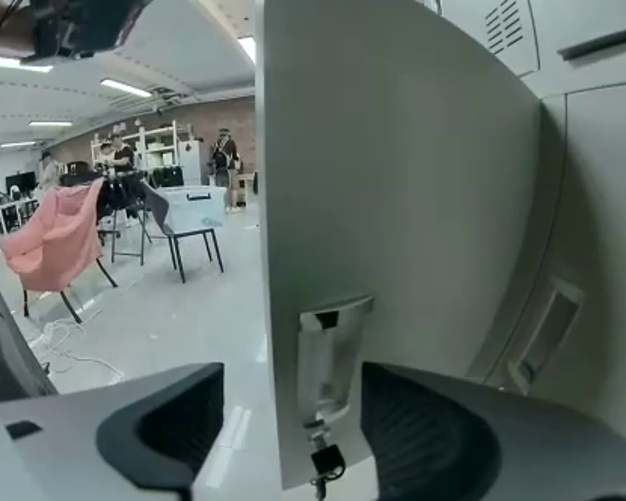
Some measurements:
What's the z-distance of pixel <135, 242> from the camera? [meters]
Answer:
Approximately 2.412 meters
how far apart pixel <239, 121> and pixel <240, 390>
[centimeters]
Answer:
Approximately 460.4 centimeters
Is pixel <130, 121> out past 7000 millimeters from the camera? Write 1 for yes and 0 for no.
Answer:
0
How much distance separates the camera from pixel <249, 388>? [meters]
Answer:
Approximately 0.853 meters
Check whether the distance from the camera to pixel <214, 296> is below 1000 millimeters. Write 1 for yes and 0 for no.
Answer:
0
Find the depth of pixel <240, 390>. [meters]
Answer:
Approximately 0.838 meters
